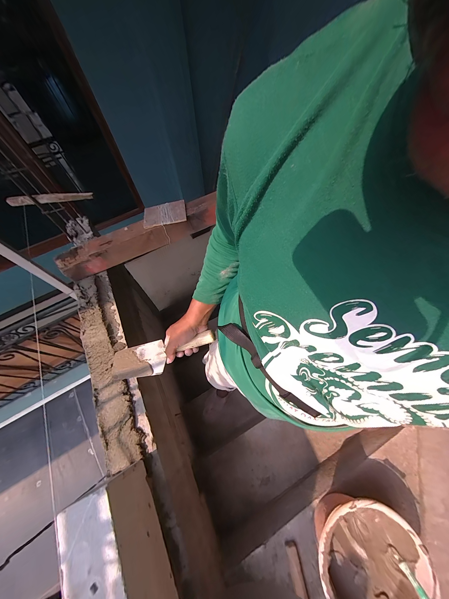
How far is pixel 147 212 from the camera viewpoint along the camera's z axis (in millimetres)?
857

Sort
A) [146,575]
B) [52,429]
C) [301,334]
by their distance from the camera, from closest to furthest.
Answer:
[301,334], [146,575], [52,429]

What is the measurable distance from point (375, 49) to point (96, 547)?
734 mm

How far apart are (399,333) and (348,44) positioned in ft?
0.641

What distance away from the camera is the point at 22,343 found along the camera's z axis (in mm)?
1480

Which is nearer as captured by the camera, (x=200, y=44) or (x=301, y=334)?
(x=301, y=334)

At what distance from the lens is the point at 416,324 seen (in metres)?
0.148

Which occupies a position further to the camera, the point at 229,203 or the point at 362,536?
the point at 362,536

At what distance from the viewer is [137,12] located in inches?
10.76

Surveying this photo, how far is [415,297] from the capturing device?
0.140 metres

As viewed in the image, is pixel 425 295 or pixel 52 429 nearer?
pixel 425 295

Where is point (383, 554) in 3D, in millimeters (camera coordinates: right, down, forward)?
(458, 734, 582)

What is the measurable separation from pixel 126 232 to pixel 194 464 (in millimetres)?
1068

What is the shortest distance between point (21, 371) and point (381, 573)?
2.484m

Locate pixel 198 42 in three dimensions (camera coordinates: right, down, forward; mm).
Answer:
(-56, -557, 439)

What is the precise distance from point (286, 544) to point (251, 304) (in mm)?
928

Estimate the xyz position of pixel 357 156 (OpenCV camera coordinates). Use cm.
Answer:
(8.4, -9.1, 12.8)

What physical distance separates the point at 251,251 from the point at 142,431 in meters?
0.695

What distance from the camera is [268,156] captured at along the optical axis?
16.3cm

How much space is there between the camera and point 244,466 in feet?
3.031

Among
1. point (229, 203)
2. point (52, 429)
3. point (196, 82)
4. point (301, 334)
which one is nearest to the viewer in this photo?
point (301, 334)

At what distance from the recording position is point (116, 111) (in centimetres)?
44.8

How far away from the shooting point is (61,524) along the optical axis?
393mm
